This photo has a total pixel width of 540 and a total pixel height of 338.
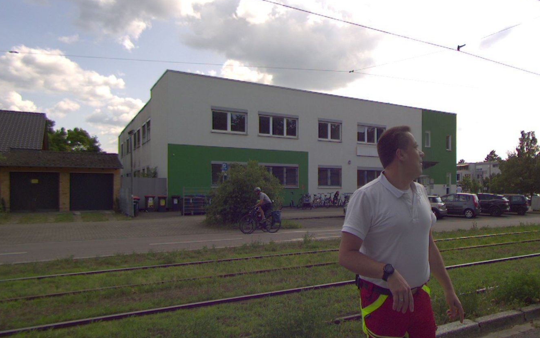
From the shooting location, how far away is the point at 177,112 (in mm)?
28777

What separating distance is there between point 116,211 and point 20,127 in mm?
11866

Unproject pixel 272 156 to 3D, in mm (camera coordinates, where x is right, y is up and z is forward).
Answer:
(293, 972, 31722)

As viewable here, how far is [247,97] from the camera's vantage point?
31.0 meters

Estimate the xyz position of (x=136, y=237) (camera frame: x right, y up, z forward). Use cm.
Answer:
(-430, -216, 1371)

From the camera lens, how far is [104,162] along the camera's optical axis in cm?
2667

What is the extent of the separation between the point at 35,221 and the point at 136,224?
190 inches

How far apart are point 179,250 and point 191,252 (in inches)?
16.2

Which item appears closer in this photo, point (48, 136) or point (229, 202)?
point (229, 202)

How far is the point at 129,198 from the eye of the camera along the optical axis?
75.4 ft

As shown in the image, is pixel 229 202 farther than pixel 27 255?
Yes

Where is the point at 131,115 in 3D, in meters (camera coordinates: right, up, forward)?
(-13.74, 5.15, 42.84)

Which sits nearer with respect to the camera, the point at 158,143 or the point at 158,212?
the point at 158,212

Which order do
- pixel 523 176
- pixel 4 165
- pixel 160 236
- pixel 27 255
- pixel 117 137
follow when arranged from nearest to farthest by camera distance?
pixel 27 255 < pixel 160 236 < pixel 4 165 < pixel 523 176 < pixel 117 137

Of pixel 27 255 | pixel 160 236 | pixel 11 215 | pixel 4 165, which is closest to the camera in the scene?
pixel 27 255

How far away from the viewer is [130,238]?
13.4 metres

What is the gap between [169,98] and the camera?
28.6 meters

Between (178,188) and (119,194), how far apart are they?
145 inches

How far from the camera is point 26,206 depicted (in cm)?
2526

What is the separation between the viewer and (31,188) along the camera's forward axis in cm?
2537

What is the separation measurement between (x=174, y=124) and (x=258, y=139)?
623 cm

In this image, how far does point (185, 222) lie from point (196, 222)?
490 millimetres

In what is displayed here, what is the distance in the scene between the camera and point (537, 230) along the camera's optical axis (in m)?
12.2
